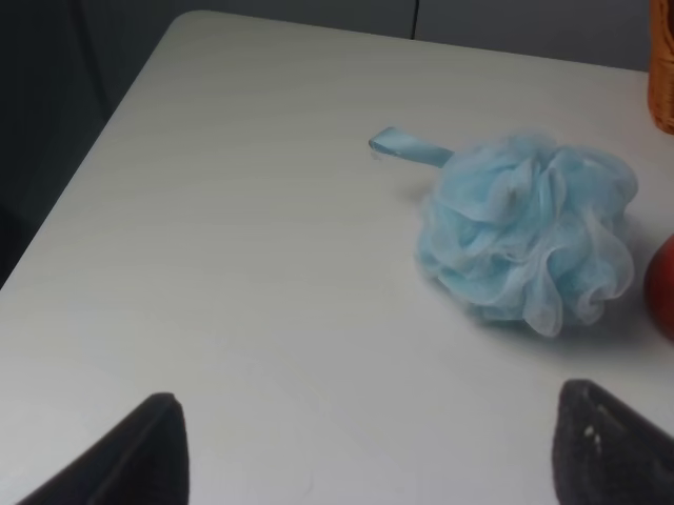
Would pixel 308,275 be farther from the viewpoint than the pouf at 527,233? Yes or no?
Yes.
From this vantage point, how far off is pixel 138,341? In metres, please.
0.374 m.
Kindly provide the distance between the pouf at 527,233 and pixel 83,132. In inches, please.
41.4 in.
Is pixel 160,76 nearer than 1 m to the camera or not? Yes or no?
Yes.
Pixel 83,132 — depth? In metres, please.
1.202 m.
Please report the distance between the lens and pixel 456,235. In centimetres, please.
36.7 cm.
